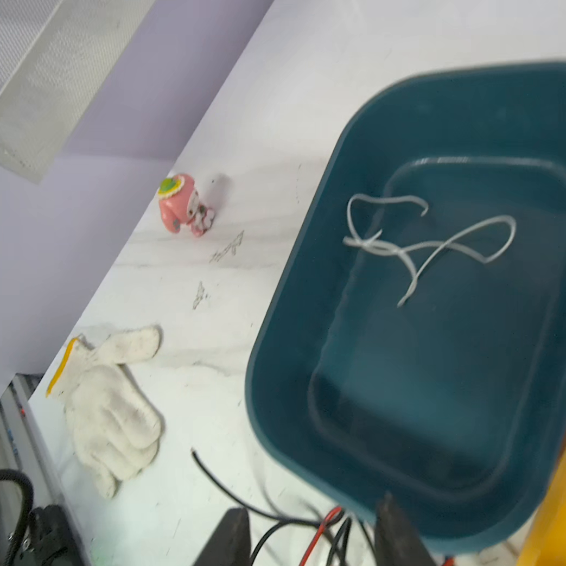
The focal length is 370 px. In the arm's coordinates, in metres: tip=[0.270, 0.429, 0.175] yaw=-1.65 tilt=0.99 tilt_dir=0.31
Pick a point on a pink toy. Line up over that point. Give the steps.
Pink toy: at (182, 211)
Where the gripper would land: (426, 503)
Error right in the image ≈ -0.199 m
Error up in the image ≈ 0.244 m
Image right, in the arm's axes = (cos(yaw), sin(yaw)) = (cos(-1.65), sin(-1.65)) = (-0.079, -0.997)
Image up, in the arm's axes = (-sin(yaw), cos(yaw)) = (0.997, -0.079)
Move = error right × image right + error up × image up = -0.199 × (-0.079, -0.997) + 0.244 × (0.997, -0.079) = (0.259, 0.179) m
Target = tip + move = (0.270, 0.429) + (0.259, 0.179) = (0.529, 0.608) m
Distance to move = √(0.259² + 0.179²) = 0.315 m
Lined up before the move (within 0.02 m)? 0.315 ≥ 0.02, so no
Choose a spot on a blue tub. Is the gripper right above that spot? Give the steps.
Blue tub: at (414, 401)
Where the gripper would land: (426, 503)
Error right in the image ≈ -0.003 m
Error up in the image ≈ 0.055 m
Image right, in the arm's axes = (cos(yaw), sin(yaw)) = (cos(-1.65), sin(-1.65)) = (-0.079, -0.997)
Image up, in the arm's axes = (-sin(yaw), cos(yaw)) = (0.997, -0.079)
Move = error right × image right + error up × image up = -0.003 × (-0.079, -0.997) + 0.055 × (0.997, -0.079) = (0.055, -0.001) m
Target = tip + move = (0.270, 0.429) + (0.055, -0.001) = (0.325, 0.428) m
Distance to move = √(0.055² + (-0.001)²) = 0.055 m
Lined up (within 0.02 m)? 0.055 ≥ 0.02, so no
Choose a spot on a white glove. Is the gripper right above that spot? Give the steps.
White glove: at (114, 421)
Where the gripper would land: (426, 503)
Error right in the image ≈ -0.289 m
Error up in the image ≈ 0.063 m
Image right, in the arm's axes = (cos(yaw), sin(yaw)) = (cos(-1.65), sin(-1.65)) = (-0.079, -0.997)
Image up, in the arm's axes = (-sin(yaw), cos(yaw)) = (0.997, -0.079)
Move = error right × image right + error up × image up = -0.289 × (-0.079, -0.997) + 0.063 × (0.997, -0.079) = (0.086, 0.283) m
Target = tip + move = (0.270, 0.429) + (0.086, 0.283) = (0.356, 0.712) m
Distance to move = √(0.086² + 0.283²) = 0.296 m
Lined up (within 0.02 m)? 0.296 ≥ 0.02, so no
